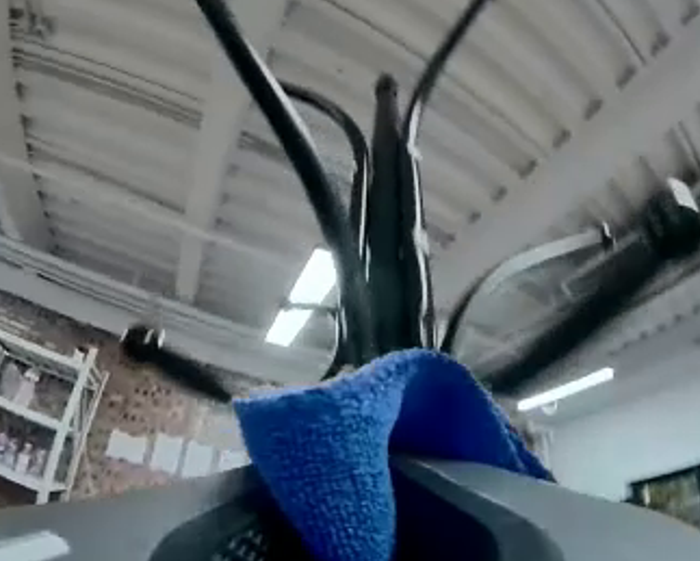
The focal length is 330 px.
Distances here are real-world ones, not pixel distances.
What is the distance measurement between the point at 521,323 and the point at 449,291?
4.035 feet

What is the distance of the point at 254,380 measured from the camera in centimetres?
311.7

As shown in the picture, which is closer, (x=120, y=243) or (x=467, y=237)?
(x=467, y=237)

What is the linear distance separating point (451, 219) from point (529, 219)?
21.93 inches

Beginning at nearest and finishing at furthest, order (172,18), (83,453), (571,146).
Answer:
(172,18), (571,146), (83,453)

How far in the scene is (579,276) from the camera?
2.130 m

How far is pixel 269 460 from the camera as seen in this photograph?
7.1 centimetres

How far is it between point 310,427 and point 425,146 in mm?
1943

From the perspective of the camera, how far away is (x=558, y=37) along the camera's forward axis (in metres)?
1.187

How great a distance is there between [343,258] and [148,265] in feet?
11.083

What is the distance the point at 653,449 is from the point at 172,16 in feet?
19.357

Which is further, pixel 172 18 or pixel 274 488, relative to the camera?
pixel 172 18

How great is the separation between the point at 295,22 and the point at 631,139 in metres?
1.734

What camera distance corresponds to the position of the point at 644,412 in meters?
3.046

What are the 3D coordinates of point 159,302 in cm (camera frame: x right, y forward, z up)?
(-165.3, 263.2, -18.1)

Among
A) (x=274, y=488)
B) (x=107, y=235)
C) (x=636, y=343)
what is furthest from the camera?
(x=636, y=343)

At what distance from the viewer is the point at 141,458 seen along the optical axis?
91.47 inches

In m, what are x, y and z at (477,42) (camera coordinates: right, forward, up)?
(0.589, 1.286, 1.128)

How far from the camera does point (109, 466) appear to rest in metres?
2.148

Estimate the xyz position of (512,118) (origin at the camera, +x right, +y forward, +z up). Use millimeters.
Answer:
(875, 1564, 891)

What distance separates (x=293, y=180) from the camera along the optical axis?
206.9cm

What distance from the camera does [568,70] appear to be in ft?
4.256
